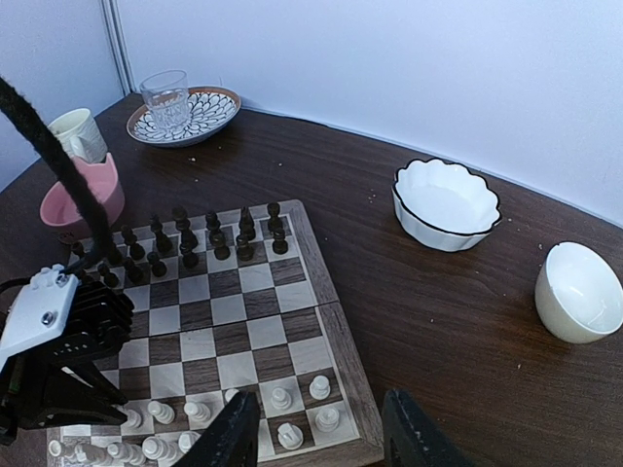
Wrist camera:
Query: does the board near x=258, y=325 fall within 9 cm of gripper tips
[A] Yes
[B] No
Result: [B] No
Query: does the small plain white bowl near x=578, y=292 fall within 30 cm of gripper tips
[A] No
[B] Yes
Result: [A] No
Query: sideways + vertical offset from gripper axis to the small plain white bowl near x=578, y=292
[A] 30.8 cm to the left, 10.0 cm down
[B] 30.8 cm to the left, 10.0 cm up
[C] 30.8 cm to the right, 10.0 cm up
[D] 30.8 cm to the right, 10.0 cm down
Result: [D] 30.8 cm to the right, 10.0 cm down
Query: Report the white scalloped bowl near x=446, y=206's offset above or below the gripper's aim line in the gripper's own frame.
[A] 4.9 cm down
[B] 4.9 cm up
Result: [A] 4.9 cm down
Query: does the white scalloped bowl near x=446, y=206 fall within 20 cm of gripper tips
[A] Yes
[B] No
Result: [B] No
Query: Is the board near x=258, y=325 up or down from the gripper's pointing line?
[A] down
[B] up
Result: [A] down
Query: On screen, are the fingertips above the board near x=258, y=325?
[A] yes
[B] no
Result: [B] no
